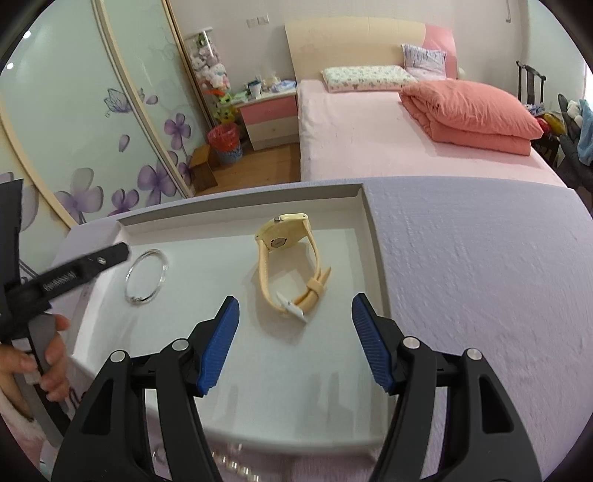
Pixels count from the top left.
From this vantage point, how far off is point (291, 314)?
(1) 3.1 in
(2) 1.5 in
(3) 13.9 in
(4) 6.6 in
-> (4) 6.6 in
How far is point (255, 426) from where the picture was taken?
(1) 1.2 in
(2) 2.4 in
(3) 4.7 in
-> (3) 4.7 in
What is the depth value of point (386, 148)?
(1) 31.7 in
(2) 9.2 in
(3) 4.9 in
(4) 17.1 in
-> (1) 31.7 in
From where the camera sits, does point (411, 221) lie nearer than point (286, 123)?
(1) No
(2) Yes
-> (2) Yes
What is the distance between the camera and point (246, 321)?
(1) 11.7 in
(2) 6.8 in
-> (2) 6.8 in
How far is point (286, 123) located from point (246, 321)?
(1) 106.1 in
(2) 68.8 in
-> (2) 68.8 in
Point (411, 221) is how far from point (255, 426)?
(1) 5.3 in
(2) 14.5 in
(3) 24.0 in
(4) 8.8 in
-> (4) 8.8 in
